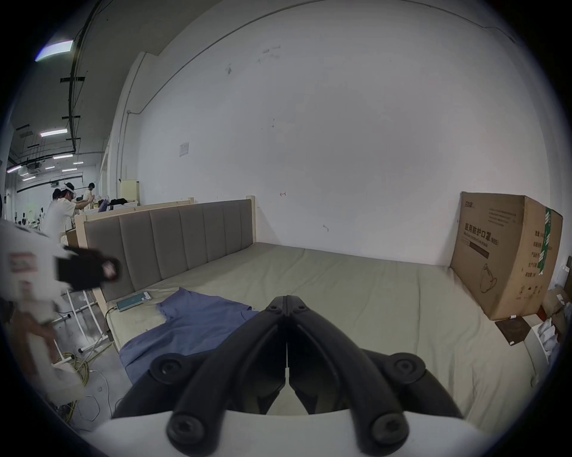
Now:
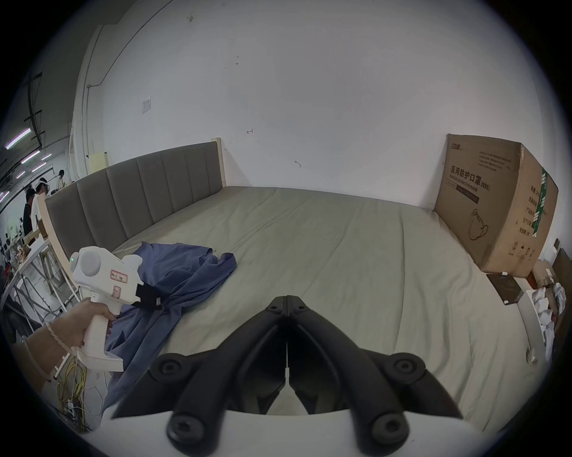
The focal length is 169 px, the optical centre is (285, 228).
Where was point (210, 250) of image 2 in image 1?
[250, 308]
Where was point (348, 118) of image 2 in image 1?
[372, 186]
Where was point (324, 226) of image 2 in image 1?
[351, 291]
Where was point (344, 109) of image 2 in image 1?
[369, 178]
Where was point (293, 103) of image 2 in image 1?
[323, 171]
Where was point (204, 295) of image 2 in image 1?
hidden
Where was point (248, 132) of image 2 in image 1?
[281, 194]
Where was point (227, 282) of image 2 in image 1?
hidden
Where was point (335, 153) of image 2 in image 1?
[360, 219]
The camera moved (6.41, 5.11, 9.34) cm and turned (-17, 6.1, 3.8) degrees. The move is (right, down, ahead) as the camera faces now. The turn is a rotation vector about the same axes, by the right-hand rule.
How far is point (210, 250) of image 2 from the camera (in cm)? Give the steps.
Same point in image 1: (250, 308)
Lens distortion: too large to triangulate
Depth ~ 49.8 cm
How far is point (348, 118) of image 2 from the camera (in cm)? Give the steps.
Same point in image 1: (372, 186)
Lens distortion: too large to triangulate
Depth ~ 78.2 cm
